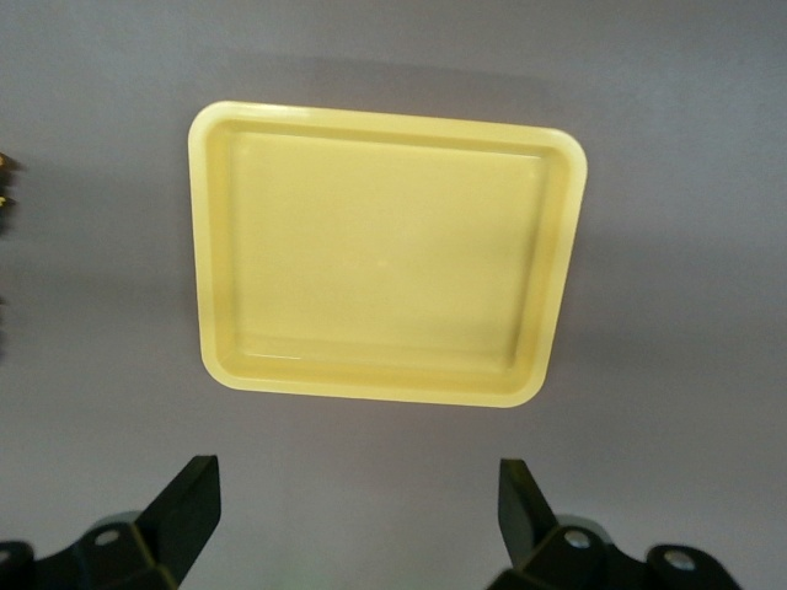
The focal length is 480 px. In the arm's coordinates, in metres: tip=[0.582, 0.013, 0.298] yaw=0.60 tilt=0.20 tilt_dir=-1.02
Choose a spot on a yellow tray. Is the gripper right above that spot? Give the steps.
Yellow tray: pixel (384, 255)
Going straight down, the gripper lands at: (384, 262)
Offset right in the picture ≈ 0.001 m
Offset up in the picture ≈ 0.007 m
Picture right, in the arm's axes = (cos(yaw), sin(yaw)) = (cos(0.60), sin(0.60)) = (0.825, 0.565)
Picture up, in the arm's axes = (-sin(yaw), cos(yaw)) = (-0.565, 0.825)
Move = offset right * picture right + offset up * picture up = 0.001 * (0.825, 0.565) + 0.007 * (-0.565, 0.825) = (-0.003, 0.006) m
Target = tip + move = (0.582, 0.013) + (-0.003, 0.006) = (0.579, 0.019) m
Distance to move = sqrt((-0.003)^2 + 0.006^2) = 0.007 m
Lined up (within 0.02 m)? 0.007 < 0.02, so yes
